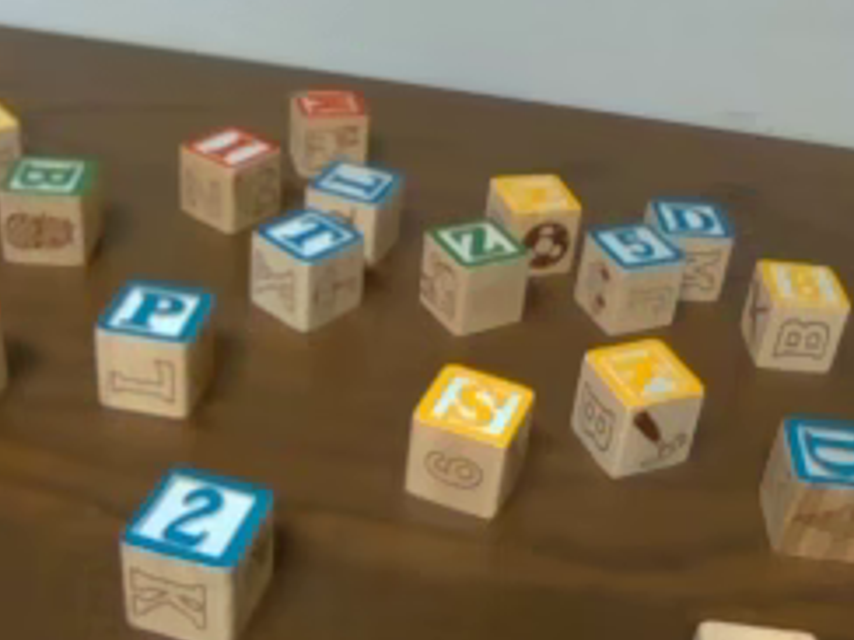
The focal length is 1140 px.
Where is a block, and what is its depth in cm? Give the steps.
Location: (201, 529)
Opposite edges: (176, 639), (217, 477)
Size in the image = sqrt((217 - 176)^2 + (639 - 477)^2) = 167 px
Actual size ≈ 4.2 cm
Distance = focal length * actual size / size in the image = 1140 * 4.2 / 167 = 28.7 cm
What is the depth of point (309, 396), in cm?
38.3
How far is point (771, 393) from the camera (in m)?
0.419
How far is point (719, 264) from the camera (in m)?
0.454
